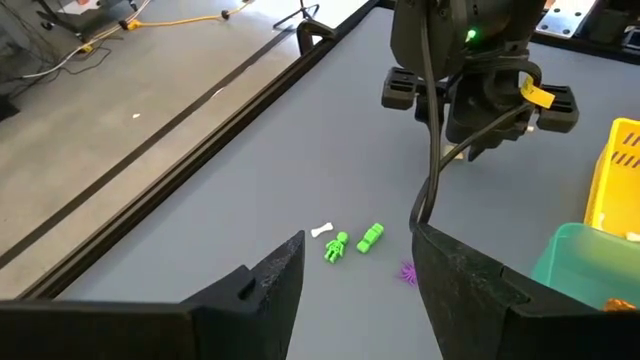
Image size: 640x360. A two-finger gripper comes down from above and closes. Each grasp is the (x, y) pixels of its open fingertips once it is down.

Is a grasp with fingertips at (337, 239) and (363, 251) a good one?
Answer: No

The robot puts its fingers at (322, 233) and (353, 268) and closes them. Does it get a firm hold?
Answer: Yes

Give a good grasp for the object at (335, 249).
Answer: [[325, 238], [351, 261]]

